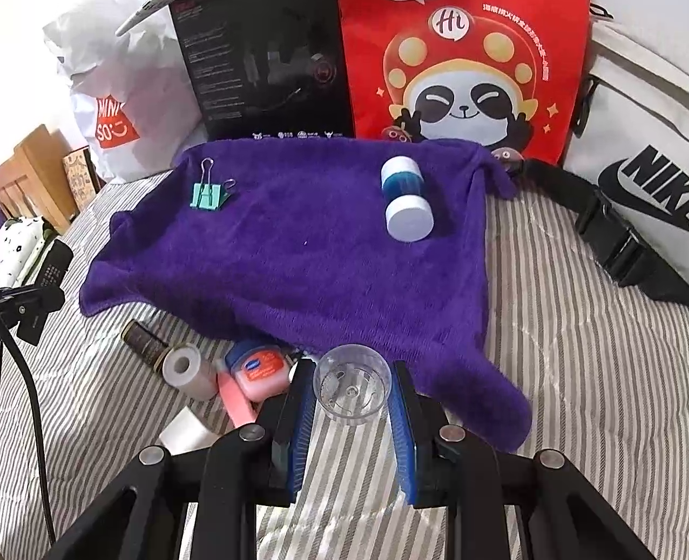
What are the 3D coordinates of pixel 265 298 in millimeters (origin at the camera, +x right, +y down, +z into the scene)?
(-59, 14, 241)

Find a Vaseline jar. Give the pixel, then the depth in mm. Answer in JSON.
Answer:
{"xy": [256, 364], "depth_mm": 190}

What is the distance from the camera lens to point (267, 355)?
0.196 metres

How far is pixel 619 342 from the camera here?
0.178 metres

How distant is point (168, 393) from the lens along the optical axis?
205 millimetres

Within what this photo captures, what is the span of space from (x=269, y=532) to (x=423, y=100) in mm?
360

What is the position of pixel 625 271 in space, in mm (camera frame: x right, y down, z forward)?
(228, -8, 198)

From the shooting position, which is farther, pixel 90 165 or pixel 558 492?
pixel 90 165

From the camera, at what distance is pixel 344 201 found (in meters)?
0.299

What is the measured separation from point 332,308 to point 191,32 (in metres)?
0.360

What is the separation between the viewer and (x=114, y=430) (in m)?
0.187

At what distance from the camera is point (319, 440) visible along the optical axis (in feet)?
0.576

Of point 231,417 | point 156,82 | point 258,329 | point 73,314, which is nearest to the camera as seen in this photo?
point 231,417

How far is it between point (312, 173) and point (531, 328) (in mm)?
251

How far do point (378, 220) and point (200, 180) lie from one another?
224 millimetres

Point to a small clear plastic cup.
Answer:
(352, 378)

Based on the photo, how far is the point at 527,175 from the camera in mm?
277

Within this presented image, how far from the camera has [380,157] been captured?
0.302 meters

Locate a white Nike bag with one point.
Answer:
(669, 189)
